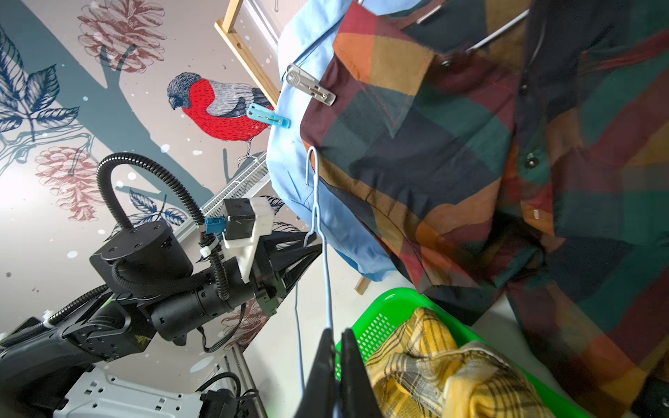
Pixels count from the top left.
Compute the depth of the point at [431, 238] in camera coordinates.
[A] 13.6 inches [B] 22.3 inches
A

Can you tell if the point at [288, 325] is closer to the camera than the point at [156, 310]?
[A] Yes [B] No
B

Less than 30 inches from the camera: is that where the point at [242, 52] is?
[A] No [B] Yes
B

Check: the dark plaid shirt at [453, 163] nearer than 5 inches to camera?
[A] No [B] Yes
A

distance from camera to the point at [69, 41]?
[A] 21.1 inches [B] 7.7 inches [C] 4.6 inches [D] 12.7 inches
A

